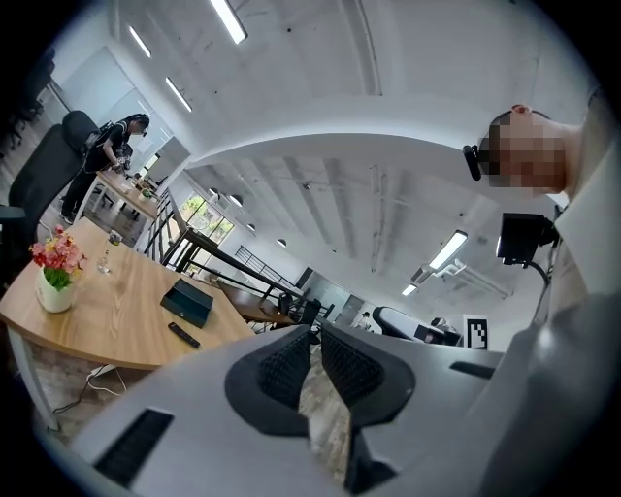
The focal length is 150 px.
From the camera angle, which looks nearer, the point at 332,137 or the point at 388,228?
the point at 332,137

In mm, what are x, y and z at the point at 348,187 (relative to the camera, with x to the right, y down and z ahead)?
(811, -1402, 3106)

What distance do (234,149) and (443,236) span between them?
393.5cm

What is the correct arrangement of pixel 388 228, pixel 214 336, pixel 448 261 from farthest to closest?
1. pixel 388 228
2. pixel 448 261
3. pixel 214 336

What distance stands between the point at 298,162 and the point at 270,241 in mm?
4545

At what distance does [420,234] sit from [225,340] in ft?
11.758

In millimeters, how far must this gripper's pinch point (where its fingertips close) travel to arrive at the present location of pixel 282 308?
2256

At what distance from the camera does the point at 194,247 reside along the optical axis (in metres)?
1.176

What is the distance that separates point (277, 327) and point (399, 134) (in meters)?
2.623

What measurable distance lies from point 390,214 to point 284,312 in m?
2.797

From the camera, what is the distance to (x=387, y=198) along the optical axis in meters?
2.506

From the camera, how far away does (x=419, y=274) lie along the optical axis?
2.840 meters

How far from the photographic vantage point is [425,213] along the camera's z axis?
2.261 m

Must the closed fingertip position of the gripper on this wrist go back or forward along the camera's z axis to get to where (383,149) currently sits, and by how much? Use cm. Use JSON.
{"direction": "forward", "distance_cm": 65.1}

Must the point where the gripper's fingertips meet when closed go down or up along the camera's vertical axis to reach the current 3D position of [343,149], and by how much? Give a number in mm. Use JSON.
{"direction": "up", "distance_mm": 789}

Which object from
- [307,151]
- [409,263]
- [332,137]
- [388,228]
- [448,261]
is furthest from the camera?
[409,263]

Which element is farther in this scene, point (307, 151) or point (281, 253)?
point (281, 253)

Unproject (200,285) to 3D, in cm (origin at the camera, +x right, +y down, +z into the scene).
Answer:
(-88.9, 28.4, 97.8)

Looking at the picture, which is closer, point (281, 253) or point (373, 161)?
point (373, 161)

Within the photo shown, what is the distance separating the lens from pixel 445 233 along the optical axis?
7.310 feet

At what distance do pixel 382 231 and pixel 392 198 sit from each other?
1214 millimetres

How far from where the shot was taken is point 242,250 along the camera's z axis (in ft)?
22.890

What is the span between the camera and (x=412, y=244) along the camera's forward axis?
3149 mm

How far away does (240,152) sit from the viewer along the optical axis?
172.5 centimetres

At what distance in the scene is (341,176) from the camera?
2993 millimetres

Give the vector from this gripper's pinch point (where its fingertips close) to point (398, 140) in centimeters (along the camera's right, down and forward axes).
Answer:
(48.3, -68.6, 54.6)

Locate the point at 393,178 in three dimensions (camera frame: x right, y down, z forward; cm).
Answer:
(134.7, -120.4, 212.9)
